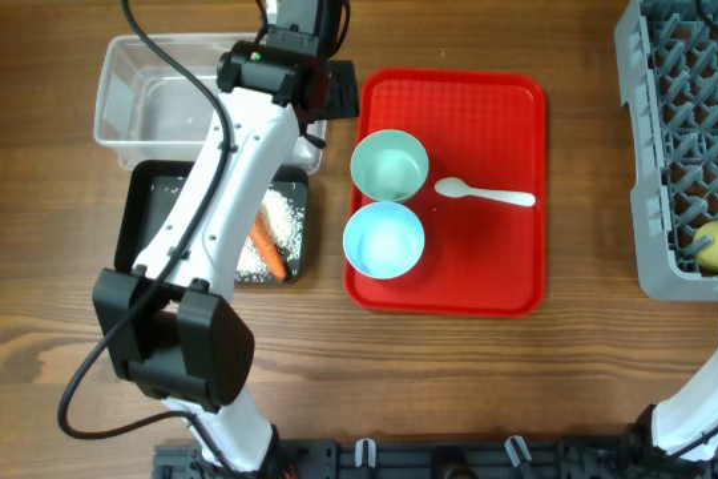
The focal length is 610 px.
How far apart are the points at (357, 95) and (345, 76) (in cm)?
2.6
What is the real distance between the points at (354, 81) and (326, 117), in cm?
5.9
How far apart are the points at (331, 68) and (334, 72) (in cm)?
0.5
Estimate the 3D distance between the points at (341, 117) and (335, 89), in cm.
3.2
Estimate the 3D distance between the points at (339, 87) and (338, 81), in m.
0.006
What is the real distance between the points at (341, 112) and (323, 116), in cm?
2.1
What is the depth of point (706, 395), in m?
0.586
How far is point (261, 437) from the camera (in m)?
0.666
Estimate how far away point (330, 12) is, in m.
0.593
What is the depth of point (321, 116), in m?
0.710
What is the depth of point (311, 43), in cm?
57.2
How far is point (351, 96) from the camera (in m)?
0.733
